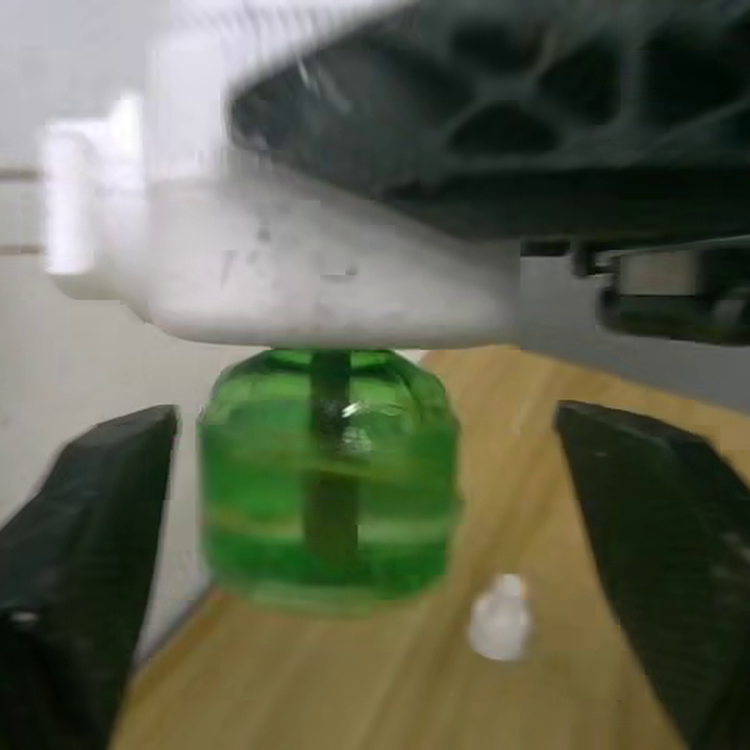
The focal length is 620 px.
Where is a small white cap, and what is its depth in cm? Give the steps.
Position in the image: (499, 614)
Edges: (499, 575), (499, 660)
Apparent span = 660 - 575 = 85 px
Real span ≈ 4.3 cm
Distance = focal length * real span / apparent span = 620 * 4.3 / 85 = 31.4 cm
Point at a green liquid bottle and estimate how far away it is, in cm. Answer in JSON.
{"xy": [330, 475], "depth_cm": 8.2}
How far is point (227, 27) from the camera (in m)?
0.061
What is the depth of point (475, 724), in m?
0.282
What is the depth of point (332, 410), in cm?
8.1
